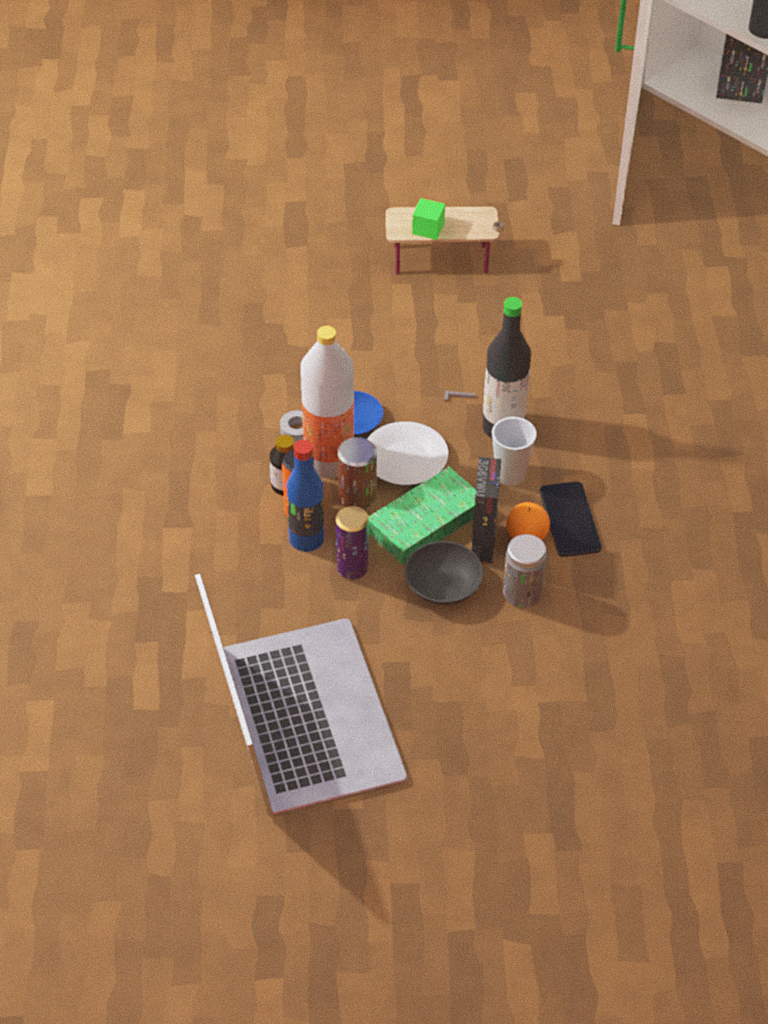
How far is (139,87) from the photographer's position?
4141 millimetres

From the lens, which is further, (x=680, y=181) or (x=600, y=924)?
(x=680, y=181)

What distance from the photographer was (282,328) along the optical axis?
12.051 ft

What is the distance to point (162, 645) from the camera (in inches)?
125.72

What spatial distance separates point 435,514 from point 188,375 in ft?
1.886

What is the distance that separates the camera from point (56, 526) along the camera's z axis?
3.356 meters

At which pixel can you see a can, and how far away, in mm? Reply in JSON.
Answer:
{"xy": [357, 473], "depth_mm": 3305}

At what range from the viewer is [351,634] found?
319.6 centimetres

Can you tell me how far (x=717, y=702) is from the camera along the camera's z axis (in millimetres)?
3128

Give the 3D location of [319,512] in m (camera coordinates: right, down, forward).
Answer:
(-0.107, 0.001, 3.263)

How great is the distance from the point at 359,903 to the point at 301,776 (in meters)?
0.230

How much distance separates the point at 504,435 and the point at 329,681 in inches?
22.35

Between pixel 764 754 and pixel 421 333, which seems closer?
pixel 764 754

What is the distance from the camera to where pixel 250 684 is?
3.129 metres

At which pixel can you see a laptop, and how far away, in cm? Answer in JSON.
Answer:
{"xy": [309, 715], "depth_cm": 309.0}

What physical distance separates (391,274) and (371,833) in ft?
4.062

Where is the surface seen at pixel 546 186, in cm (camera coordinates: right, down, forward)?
(32.6, -65.3, 394.3)

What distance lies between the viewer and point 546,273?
12.389 feet

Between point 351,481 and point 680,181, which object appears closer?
point 351,481
